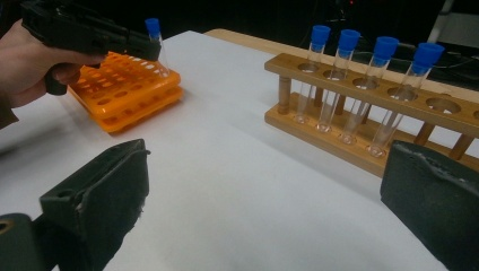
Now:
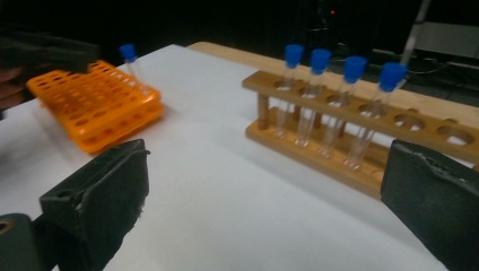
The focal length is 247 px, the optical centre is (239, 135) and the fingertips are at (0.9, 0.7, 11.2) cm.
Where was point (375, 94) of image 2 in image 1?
[405, 78]
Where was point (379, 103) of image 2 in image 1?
[409, 86]
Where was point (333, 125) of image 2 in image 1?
[357, 112]
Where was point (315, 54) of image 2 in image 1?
[344, 34]
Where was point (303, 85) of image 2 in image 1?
[328, 68]
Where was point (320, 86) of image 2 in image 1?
[346, 70]
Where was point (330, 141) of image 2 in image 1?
[353, 128]
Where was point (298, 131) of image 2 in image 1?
[320, 116]
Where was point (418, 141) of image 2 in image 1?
[452, 125]
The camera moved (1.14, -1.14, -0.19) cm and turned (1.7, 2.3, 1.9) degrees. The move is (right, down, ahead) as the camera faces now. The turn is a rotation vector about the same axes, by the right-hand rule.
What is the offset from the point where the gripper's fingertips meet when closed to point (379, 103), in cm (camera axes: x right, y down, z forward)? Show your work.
In image 1: (409, 86)
Lens distortion: small
Without the rotation = (409, 86) rotated by (-1.7, -2.3, -1.9) degrees = (392, 89)
Disparity in y = 89 − 103 = -14 px
Pixels from centre = 89 − 135 = -46 px
Depth = (focal length × move down − pixels from centre × move ahead) ÷ disparity = (247 × (-1.14) − (-46) × (-0.19)) ÷ (-14) = (-281.58 − 8.74) ÷ (-14) = -290.32 ÷ (-14) = 20.7 cm
Right of the camera = (x − centre x) × depth ÷ focal length = (379 − 239) × 20.7 ÷ 247 = 11.7 cm
Down from the camera = (y − centre y) × depth ÷ focal length = (103 − 135) × 20.7 ÷ 247 = -2.7 cm
Offset = (right, down, depth) − fingertips = (11.7, -2.7, 20.7) − (0.9, 0.7, 11.2) = (10.8, -3.4, 9.5) cm
Between the fingers? no
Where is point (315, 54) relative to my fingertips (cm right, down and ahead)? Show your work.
In image 1: (344, 34)
Lens distortion: small
Without the rotation = (344, 34) rotated by (-1.7, -2.3, -1.9) degrees = (328, 41)
Disparity in x = 328 − 315 = 13 px
Pixels from centre = 328 − 239 = 89 px
Depth = (focal length × move right − pixels from centre × move ahead) ÷ disparity = (247 × 1.14 − 89 × (-0.19)) ÷ 13 = (281.58 − (-16.91)) ÷ 13 = 298.49 ÷ 13 = 23.0 cm
Right of the camera = (x − centre x) × depth ÷ focal length = (315 − 239) × 23.0 ÷ 247 = 7.1 cm
Down from the camera = (y − centre y) × depth ÷ focal length = (54 − 135) × 23.0 ÷ 247 = -7.5 cm
Offset = (right, down, depth) − fingertips = (7.1, -7.5, 23.0) − (0.9, 0.7, 11.2) = (6.2, -8.2, 11.8) cm
Between the fingers? no
